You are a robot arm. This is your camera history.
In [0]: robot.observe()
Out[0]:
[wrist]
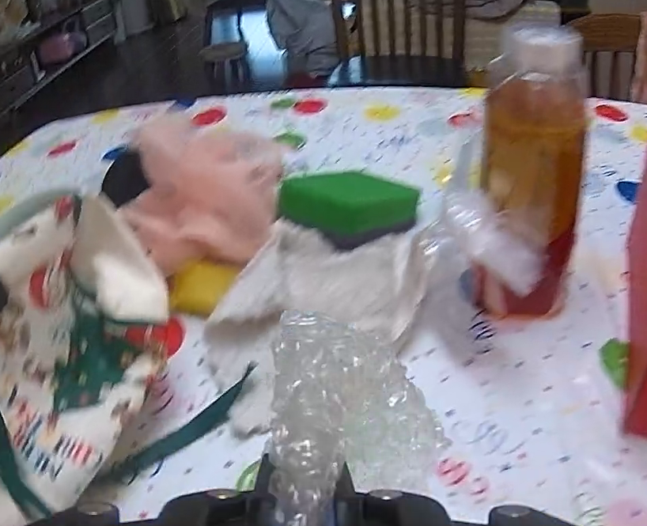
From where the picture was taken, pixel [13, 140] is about 113.4 in away.
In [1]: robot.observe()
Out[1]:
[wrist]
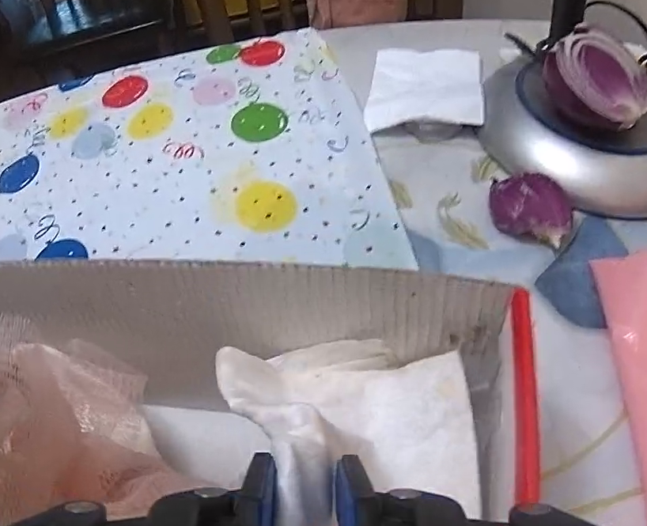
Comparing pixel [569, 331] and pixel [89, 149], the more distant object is pixel [89, 149].
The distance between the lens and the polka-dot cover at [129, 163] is 16.9 in.
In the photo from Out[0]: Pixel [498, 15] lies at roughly 72.7 in from the camera.
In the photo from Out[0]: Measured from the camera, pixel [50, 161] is 27.1 in away.
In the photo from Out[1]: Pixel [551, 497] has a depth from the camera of 9.6 in.
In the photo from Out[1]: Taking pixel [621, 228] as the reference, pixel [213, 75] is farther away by 6.1 in.
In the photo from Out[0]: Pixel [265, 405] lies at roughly 13.2 in from the camera.
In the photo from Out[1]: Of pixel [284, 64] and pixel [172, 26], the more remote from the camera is pixel [172, 26].
